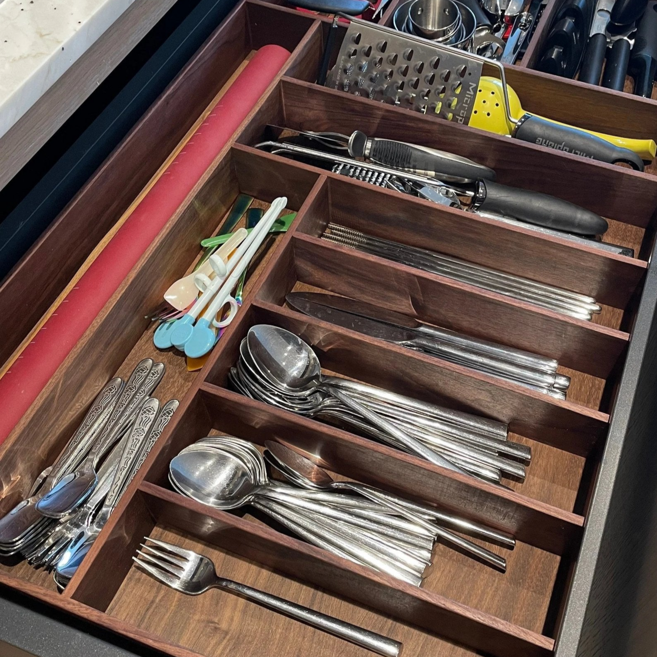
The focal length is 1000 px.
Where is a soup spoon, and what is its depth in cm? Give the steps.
Location: (240, 491)
Endpoints: (173, 460), (420, 580)
Size in the image = sqrt((420 - 173)^2 + (580 - 460)^2) = 275 px
Actual size: about 18.3 cm
Distance = focal length * actual size / size in the image = 1000 * 18.3 / 275 = 66.5 cm
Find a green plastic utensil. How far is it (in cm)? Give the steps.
Location: (274, 229)
Endpoints: (201, 245), (293, 220)
Size in the image = sqrt((293 - 201)^2 + (245 - 220)^2) = 95 px
Actual size: about 7.5 cm
Distance = focal length * actual size / size in the image = 1000 * 7.5 / 95 = 78.9 cm
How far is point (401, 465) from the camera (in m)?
0.66
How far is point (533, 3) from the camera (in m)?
0.92
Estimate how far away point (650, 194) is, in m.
0.78
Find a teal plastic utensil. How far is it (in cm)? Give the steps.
Location: (224, 293)
Endpoints: (191, 357), (282, 196)
Size in the image = sqrt((282 - 191)^2 + (357 - 196)^2) = 185 px
Actual size: about 13.5 cm
Distance = focal length * actual size / size in the image = 1000 * 13.5 / 185 = 73.0 cm
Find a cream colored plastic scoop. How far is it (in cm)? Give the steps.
Location: (187, 283)
Endpoints: (171, 304), (246, 229)
Size in the image = sqrt((246 - 171)^2 + (304 - 229)^2) = 106 px
Actual size: about 7.9 cm
Distance = focal length * actual size / size in the image = 1000 * 7.9 / 106 = 74.5 cm
